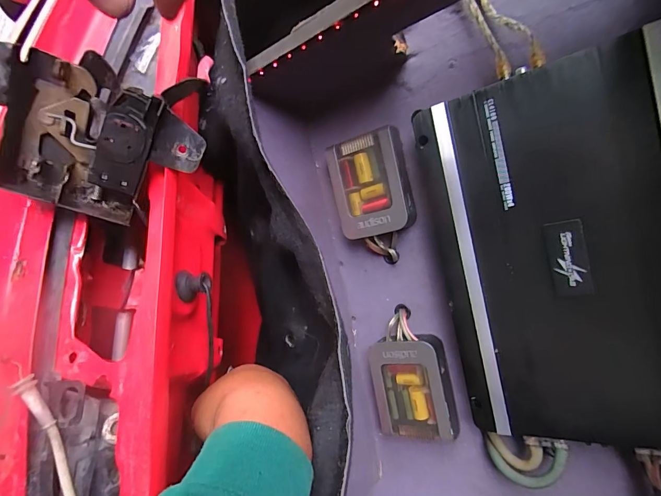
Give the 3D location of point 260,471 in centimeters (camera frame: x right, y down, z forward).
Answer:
(-3.7, 11.9, 20.1)

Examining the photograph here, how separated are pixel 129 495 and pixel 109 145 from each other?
0.206 meters

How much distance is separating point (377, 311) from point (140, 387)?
13.38 inches

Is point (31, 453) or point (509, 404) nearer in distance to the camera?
point (31, 453)

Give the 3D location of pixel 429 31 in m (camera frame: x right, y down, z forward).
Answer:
(0.115, -0.253, 0.440)

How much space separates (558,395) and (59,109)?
0.479 meters

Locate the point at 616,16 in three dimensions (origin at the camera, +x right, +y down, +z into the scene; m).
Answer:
(0.265, -0.215, 0.350)

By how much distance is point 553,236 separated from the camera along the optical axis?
35.3 cm

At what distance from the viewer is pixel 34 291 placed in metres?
0.253

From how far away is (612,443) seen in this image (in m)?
0.351

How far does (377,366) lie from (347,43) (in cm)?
37.5

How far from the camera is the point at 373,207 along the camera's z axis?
47.2 cm

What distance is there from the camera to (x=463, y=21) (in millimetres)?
420

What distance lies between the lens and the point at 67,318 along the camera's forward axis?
0.835ft

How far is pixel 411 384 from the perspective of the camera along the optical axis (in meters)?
0.477

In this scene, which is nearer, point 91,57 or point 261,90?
point 91,57

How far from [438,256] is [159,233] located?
1.023 feet

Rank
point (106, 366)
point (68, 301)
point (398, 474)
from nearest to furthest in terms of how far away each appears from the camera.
point (106, 366) → point (68, 301) → point (398, 474)

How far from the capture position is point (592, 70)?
13.13 inches

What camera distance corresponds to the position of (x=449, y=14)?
0.425m

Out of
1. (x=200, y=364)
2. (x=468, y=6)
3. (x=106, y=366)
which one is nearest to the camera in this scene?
(x=106, y=366)

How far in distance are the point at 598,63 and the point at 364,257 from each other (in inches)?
12.40
